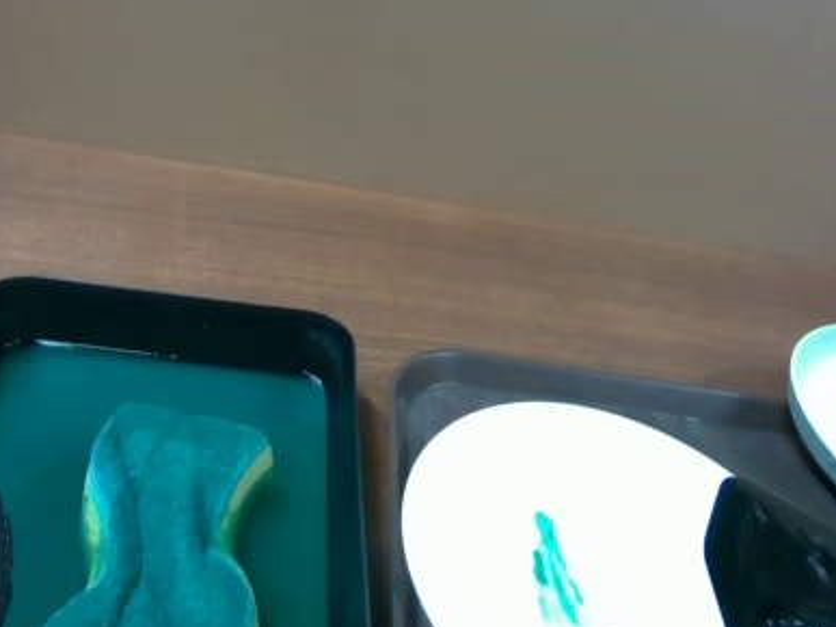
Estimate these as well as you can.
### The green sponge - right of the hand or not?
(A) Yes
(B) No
(B)

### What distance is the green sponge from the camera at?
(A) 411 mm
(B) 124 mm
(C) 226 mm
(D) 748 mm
(C)

